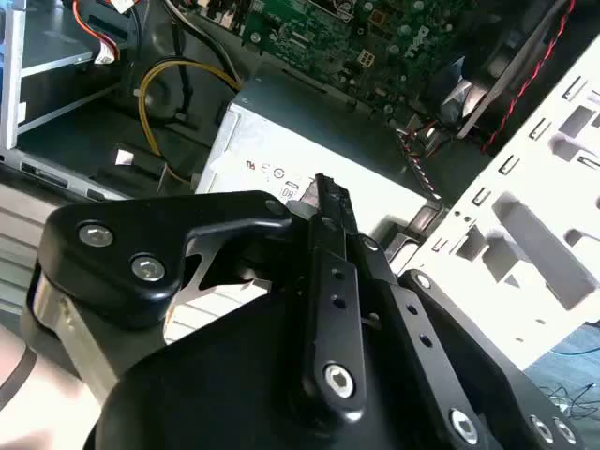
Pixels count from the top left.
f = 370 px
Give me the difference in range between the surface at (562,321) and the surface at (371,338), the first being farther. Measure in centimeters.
39.6 centimeters.
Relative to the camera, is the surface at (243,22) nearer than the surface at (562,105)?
No.
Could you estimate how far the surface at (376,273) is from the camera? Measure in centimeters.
11.1 centimeters.
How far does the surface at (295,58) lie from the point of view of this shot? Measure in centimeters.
32.0 centimeters.
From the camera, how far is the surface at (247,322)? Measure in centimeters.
7.8 centimeters.
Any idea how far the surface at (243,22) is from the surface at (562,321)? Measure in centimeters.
52.7 centimeters.
